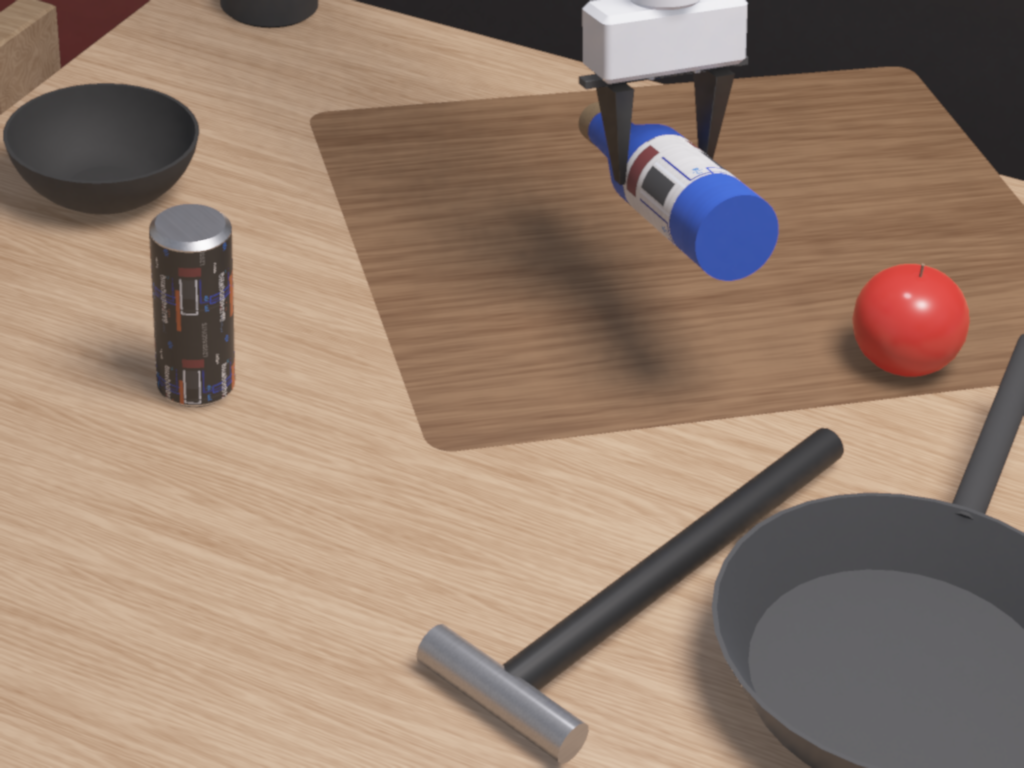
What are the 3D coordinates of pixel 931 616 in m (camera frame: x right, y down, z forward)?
(0.259, 0.143, 1.288)

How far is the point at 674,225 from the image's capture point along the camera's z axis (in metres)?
1.37

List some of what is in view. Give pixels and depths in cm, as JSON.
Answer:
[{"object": "hammer", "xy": [613, 607], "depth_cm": 124.7}, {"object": "can", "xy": [193, 304], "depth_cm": 135.3}]

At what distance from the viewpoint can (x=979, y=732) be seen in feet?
3.98

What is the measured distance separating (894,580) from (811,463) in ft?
0.34

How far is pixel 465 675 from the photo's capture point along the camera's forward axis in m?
1.20

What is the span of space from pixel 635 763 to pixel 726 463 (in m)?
0.28

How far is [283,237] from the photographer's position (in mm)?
1578

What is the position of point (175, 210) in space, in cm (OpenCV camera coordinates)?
(-21.8, -11.3, 135.6)

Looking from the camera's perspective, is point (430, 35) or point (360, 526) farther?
point (430, 35)

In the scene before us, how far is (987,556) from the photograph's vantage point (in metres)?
1.30

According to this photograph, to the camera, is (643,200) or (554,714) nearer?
(554,714)

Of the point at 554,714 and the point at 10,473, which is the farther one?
the point at 10,473

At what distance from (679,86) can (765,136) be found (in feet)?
0.33

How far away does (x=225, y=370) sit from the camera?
4.594 feet

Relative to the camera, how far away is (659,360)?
1485 mm

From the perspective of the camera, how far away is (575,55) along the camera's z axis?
2121 millimetres

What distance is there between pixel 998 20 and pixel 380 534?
903 millimetres
